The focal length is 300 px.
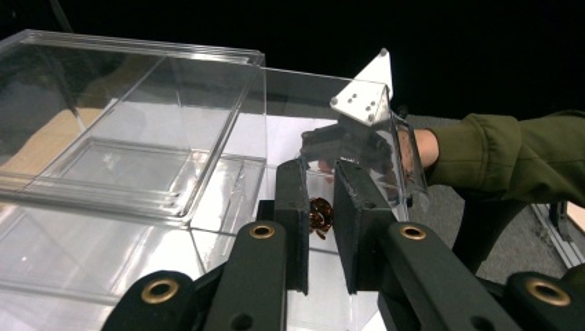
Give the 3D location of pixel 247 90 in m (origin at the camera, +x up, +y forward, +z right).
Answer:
(0.047, 0.185, -0.028)

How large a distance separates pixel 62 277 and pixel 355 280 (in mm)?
192

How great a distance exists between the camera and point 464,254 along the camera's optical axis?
0.555 m

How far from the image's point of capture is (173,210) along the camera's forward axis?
118 mm

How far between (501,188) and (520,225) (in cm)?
103.0

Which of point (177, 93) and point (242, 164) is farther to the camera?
point (242, 164)

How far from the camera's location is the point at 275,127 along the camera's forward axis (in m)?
0.277

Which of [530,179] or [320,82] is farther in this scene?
[530,179]

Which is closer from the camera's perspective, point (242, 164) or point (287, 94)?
point (287, 94)

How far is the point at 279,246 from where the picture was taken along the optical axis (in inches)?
2.60

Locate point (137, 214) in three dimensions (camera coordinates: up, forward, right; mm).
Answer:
(-19, 116, -60)

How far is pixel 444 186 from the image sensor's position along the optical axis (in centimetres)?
127.8

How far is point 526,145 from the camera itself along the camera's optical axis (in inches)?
13.58

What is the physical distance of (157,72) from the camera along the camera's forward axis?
0.223 meters

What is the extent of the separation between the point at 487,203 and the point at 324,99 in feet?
1.172

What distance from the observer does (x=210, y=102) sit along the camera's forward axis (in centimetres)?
24.0

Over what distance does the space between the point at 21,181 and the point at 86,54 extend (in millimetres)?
138

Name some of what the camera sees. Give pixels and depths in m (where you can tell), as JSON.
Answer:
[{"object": "clear box", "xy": [138, 138]}, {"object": "green sleeve", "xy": [511, 152], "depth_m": 0.334}]
